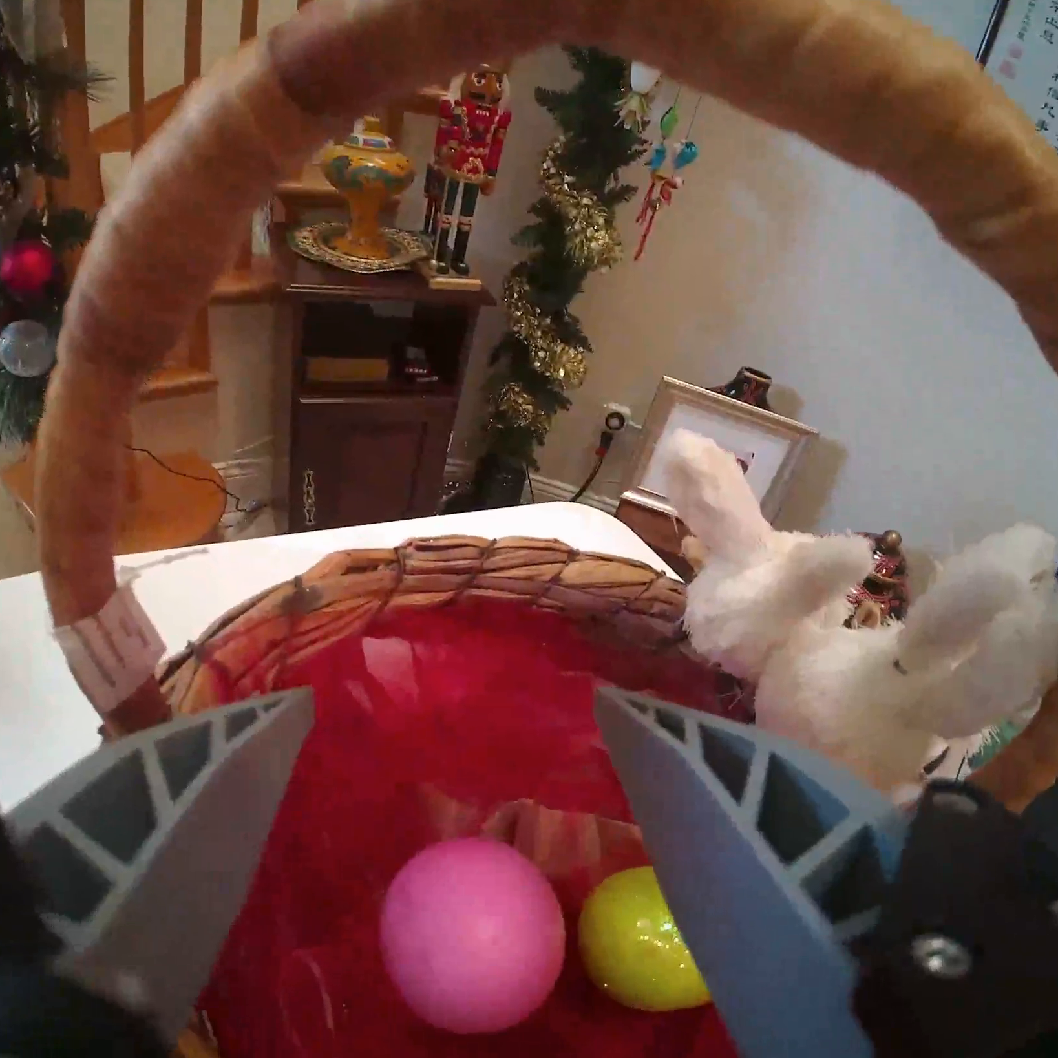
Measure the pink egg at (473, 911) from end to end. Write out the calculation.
Real span ~ 3.8 cm
Opposite edges: (473, 838), (473, 1033)
Span in the image = 1033 - 838 = 195 px
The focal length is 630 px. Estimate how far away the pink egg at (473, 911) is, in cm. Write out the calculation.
Distance = focal length * real span / span in the image = 630 * 3.8 / 195 = 12.3 cm
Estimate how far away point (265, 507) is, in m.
1.44
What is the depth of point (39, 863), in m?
0.07
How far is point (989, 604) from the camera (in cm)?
11.4
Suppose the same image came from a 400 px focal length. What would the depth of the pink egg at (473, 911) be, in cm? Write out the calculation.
Distance = focal length * real span / span in the image = 400 * 3.8 / 195 = 7.8 cm
